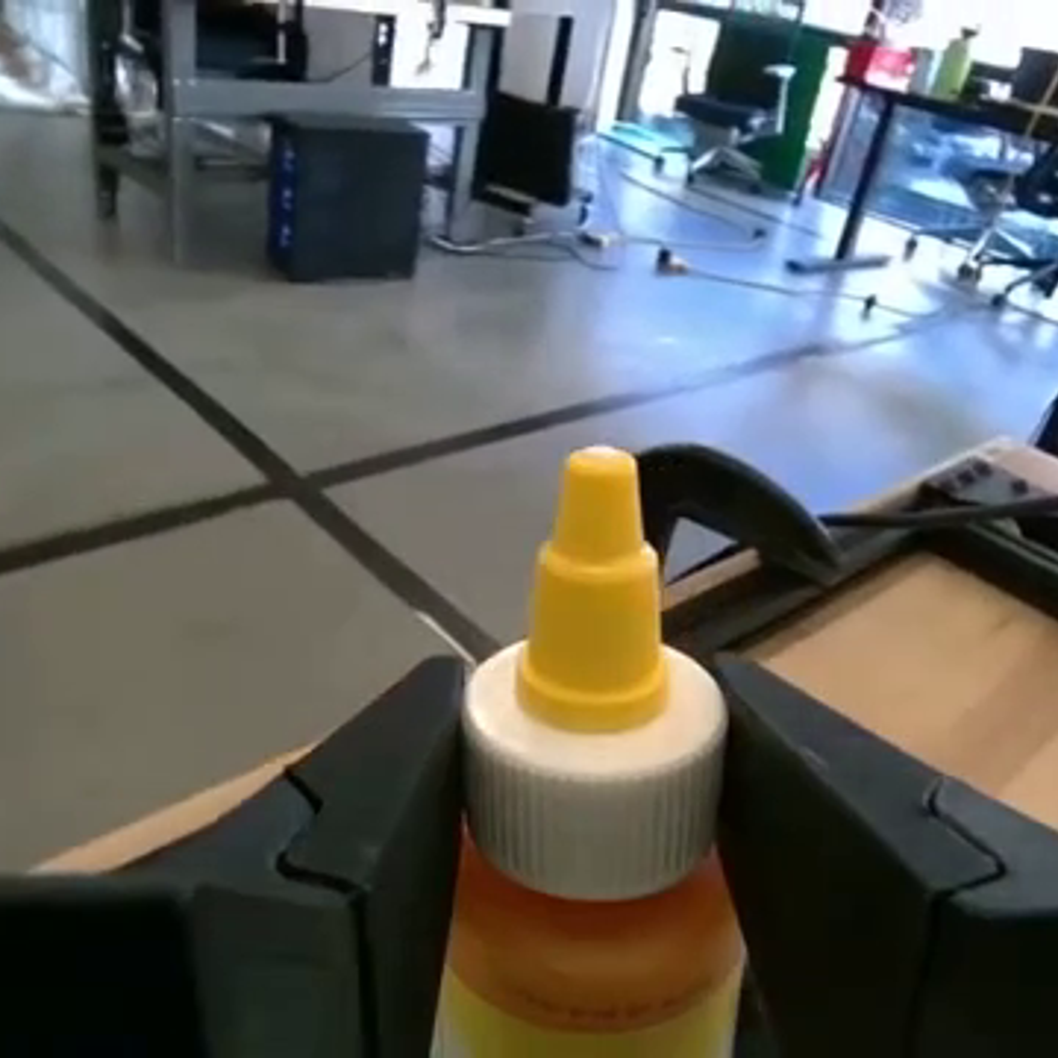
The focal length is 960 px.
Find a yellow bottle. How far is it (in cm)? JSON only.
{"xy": [595, 941], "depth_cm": 9.1}
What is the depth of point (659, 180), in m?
4.714
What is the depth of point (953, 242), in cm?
401.6
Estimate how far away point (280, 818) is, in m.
0.068
